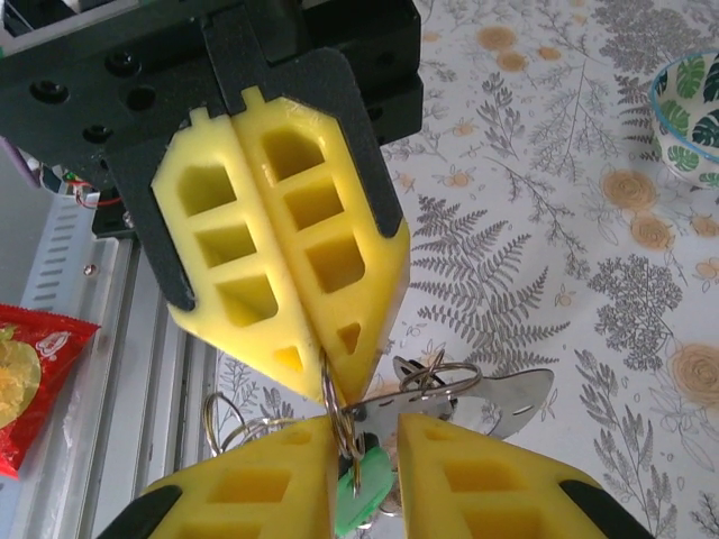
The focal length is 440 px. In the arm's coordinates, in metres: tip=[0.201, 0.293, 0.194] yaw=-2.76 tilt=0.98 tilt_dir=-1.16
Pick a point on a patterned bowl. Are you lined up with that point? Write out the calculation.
Patterned bowl: pixel (685, 89)
Spot straight below the gripper: (382, 495)
Gap right in the picture ≈ 0.251 m
Gap up in the picture ≈ 0.275 m
Picture right, in the arm's axes = (cos(yaw), sin(yaw)) = (cos(-2.76), sin(-2.76)) = (-0.928, -0.372)
Picture up, in the arm's axes = (-sin(yaw), cos(yaw)) = (0.372, -0.928)
Move = gap right * picture right + gap up * picture up = 0.251 * (-0.928, -0.372) + 0.275 * (0.372, -0.928) = (-0.131, -0.349) m
New position = tip + move = (0.201, 0.293) + (-0.131, -0.349) = (0.070, -0.056) m
Length of the move = sqrt((-0.131)^2 + (-0.349)^2) = 0.373 m
Lined up (within 0.02 m)? 0.373 >= 0.02, so no
